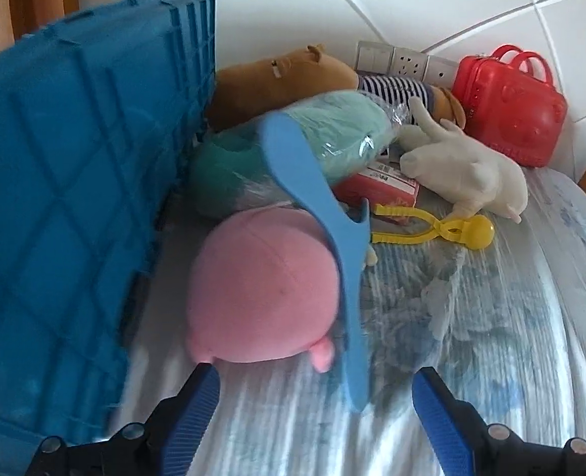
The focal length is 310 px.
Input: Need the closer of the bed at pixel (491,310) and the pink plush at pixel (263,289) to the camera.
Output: Pretty sure it's the pink plush.
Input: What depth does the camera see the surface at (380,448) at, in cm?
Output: About 23.1 cm.
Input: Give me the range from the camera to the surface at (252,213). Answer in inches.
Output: It's about 10.6 in away.
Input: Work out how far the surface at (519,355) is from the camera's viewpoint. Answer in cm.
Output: I'd say 29.3 cm.
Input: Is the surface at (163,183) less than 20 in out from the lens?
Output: Yes.
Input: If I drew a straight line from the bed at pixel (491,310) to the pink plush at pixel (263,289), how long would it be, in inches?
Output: Best guess: 11.9 in.
